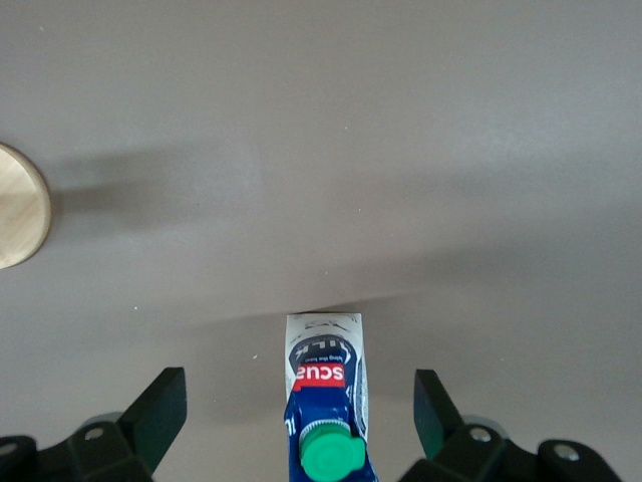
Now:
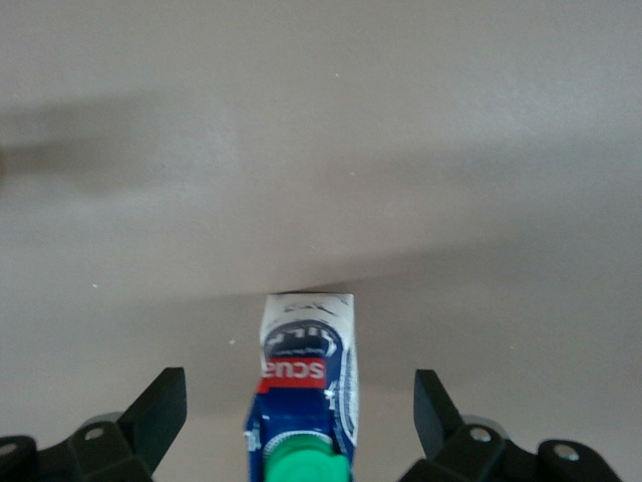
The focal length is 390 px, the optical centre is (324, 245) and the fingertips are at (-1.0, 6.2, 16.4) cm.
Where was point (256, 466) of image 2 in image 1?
[294, 447]
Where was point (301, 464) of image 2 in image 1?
[328, 445]
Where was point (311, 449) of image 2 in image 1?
[336, 432]
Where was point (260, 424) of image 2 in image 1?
[295, 415]
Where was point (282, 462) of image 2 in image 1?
[313, 443]
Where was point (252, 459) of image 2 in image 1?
[291, 442]
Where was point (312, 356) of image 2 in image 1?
[334, 362]
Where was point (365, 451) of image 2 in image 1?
[373, 453]
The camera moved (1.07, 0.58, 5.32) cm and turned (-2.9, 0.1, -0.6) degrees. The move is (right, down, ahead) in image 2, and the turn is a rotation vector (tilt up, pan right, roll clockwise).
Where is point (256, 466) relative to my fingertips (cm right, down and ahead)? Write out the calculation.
Match in image 1: (294, 447)
Lens distortion: small
With the camera's turn undone = (294, 447) rotated by (2.9, -0.1, 0.6) degrees = (292, 422)
Disparity in y = 422 − 466 = -44 px
Pixels from centre = 422 − 245 = 177 px
Depth = (focal length × move down − pixels from centre × move ahead) / disparity = (390 × 0.58 − 177 × 5.32) / (-44) = (226.2 − 941.64) / (-44) = -715.44 / (-44) = 16.3 cm
Right of the camera = (x − centre x) × depth / focal length = (256 − 324) × 16.3 / 390 = -2.8 cm
Down from the camera = (y − centre y) × depth / focal length = (466 − 245) × 16.3 / 390 = 9.2 cm
From the fingertips = (right, down, depth) − fingertips = (-2.8, 9.2, 16.3) − (-1.0, 6.2, 16.4) = (-1.8, 3.0, -0.1) cm
Is that point where the fingertips would close? no
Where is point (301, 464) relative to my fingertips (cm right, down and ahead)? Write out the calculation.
Match in image 1: (328, 445)
Lens distortion: small
With the camera's turn undone = (328, 445) rotated by (2.9, -0.1, 0.6) degrees = (325, 421)
Disparity in y = 421 − 464 = -43 px
Pixels from centre = 421 − 245 = 176 px
Depth = (focal length × move down − pixels from centre × move ahead) / disparity = (390 × 0.58 − 176 × 5.32) / (-43) = (226.2 − 936.32) / (-43) = -710.12 / (-43) = 16.5 cm
Right of the camera = (x − centre x) × depth / focal length = (301 − 324) × 16.5 / 390 = -1.0 cm
Down from the camera = (y − centre y) × depth / focal length = (464 − 245) × 16.5 / 390 = 9.3 cm
From the fingertips = (right, down, depth) − fingertips = (-1.0, 9.3, 16.5) − (-1.0, 6.2, 16.4) = (0.0, 3.1, 0.1) cm
Is that point where the fingertips would close? no
